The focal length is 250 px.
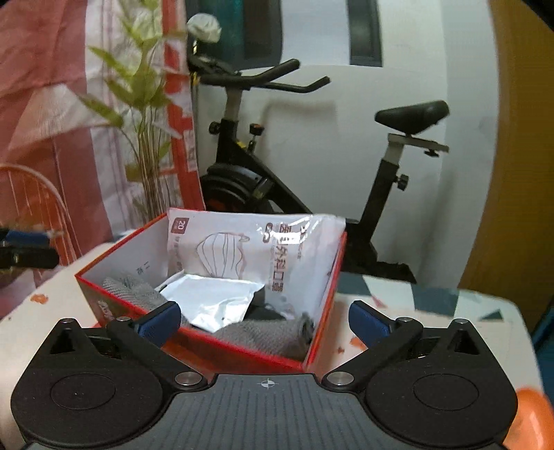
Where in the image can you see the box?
(242, 350)

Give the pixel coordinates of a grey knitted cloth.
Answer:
(262, 334)

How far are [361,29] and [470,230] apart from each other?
39.35 inches

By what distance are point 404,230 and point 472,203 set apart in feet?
1.810

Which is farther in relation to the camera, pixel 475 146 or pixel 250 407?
pixel 475 146

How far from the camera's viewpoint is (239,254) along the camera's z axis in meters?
0.368

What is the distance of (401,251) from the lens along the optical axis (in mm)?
1112

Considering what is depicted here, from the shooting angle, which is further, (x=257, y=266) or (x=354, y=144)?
(x=354, y=144)

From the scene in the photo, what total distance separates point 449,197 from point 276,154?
0.776m

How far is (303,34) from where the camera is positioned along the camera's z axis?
0.940m

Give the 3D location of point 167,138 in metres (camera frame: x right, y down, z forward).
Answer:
(-0.309, -0.330, 0.732)

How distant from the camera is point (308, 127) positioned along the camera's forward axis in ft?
3.408

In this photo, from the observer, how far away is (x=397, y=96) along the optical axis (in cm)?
81.7

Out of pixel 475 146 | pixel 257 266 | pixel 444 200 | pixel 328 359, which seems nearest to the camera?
pixel 328 359

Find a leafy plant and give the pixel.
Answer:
(145, 103)

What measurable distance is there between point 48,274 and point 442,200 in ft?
4.262

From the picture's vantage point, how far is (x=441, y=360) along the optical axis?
55 millimetres

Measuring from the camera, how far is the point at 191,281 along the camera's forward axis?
1.280 feet

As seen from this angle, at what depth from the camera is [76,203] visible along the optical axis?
509 mm

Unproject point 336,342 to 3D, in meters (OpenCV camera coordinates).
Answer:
(0.100, 0.141, 0.336)
